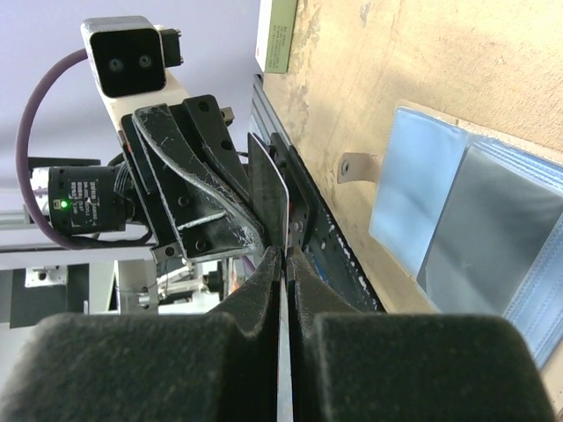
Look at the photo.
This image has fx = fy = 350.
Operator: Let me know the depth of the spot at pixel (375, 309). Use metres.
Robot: roughly 0.277 metres
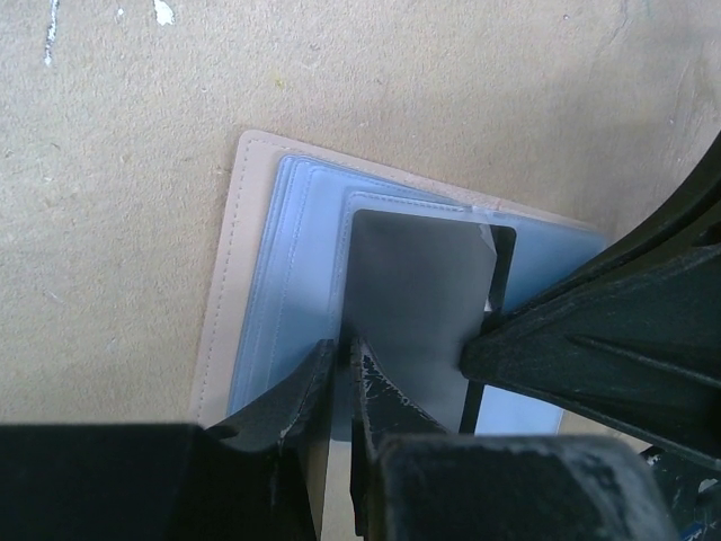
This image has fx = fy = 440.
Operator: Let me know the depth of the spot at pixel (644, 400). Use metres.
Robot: roughly 0.134 metres
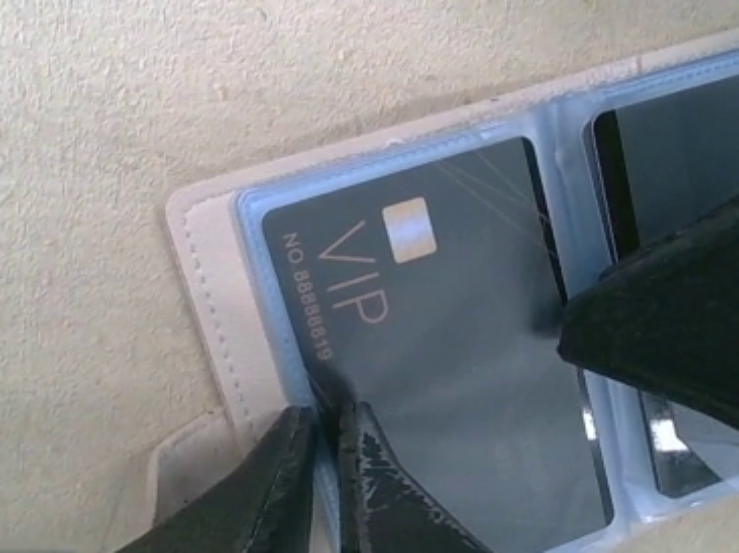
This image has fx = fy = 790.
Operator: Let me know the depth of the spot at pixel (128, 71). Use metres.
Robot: roughly 0.138 metres
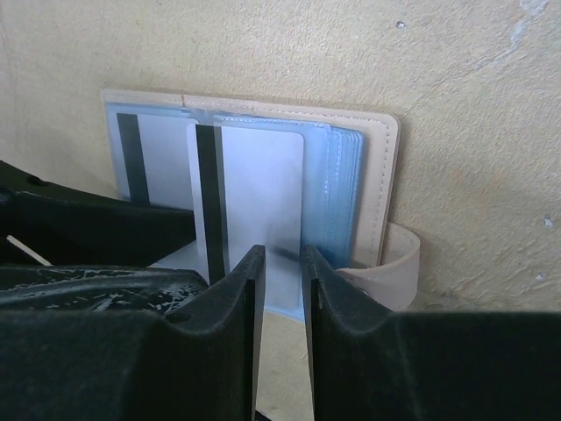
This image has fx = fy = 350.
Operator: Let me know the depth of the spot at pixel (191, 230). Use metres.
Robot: roughly 0.175 metres
